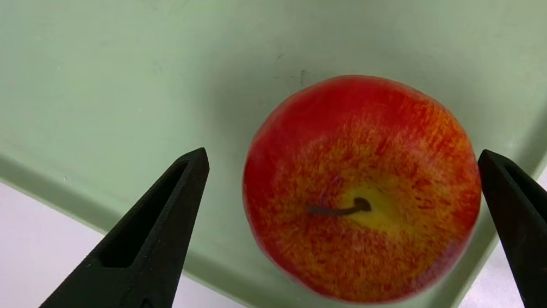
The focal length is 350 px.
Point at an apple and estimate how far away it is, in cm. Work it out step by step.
Pixel: (362, 192)
Opposite edges: (249, 151), (472, 226)
Apparent size = sqrt((472 - 249)^2 + (226 - 151)^2) = 235 px
True size: about 7.0 cm
Distance = focal length * true size / apparent size = 350 * 7.0 / 235 = 10.4 cm
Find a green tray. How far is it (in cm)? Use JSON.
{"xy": [125, 72], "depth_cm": 17.8}
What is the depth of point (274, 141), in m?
0.102
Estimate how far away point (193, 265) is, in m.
0.192
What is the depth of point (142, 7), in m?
0.170
